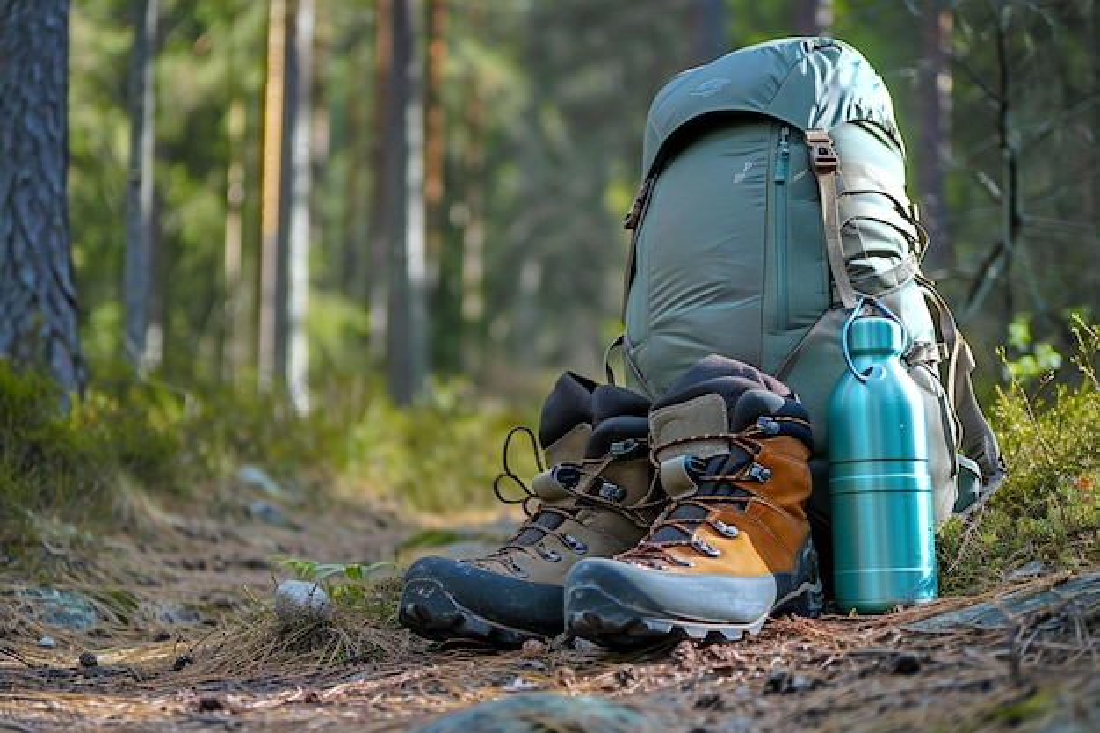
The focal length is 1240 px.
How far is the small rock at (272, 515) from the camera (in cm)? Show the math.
Edges: (248, 507), (296, 525)
Actual size ≈ 28.1 cm
Size in the image = √((296 - 248)² + (525 - 507)²) = 51 px
Distance = focal length × actual size / size in the image = 1240 × 28.1 / 51 = 683.2 cm
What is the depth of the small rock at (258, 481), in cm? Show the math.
Edges: (236, 471), (286, 493)
Actual size ≈ 32.1 cm
Size in the image = √((286 - 236)² + (493 - 471)²) = 55 px
Distance = focal length × actual size / size in the image = 1240 × 32.1 / 55 = 723.7 cm
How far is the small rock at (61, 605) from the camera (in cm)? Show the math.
Edges: (16, 595), (97, 611)
Actual size ≈ 26.6 cm
Size in the image = √((97 - 16)² + (611 - 595)²) = 83 px
Distance = focal length × actual size / size in the image = 1240 × 26.6 / 83 = 397.4 cm
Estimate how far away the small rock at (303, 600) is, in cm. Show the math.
Edges: (274, 602), (332, 602)
Actual size ≈ 14.9 cm
Size in the image = 332 - 274 = 58 px
Distance = focal length × actual size / size in the image = 1240 × 14.9 / 58 = 318.6 cm
